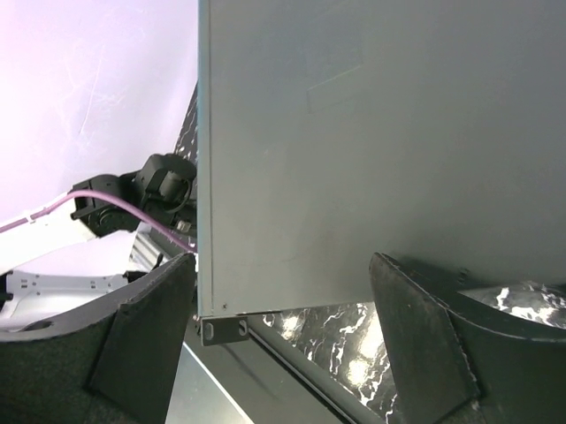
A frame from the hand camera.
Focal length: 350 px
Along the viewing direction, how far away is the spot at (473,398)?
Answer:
7.0 centimetres
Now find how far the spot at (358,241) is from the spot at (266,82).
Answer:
13.7 centimetres
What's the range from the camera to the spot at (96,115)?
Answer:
83.0 centimetres
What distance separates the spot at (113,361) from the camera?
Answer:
7.7 centimetres
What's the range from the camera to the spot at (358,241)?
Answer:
16.7 centimetres
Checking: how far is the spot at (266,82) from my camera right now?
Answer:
24.0 centimetres
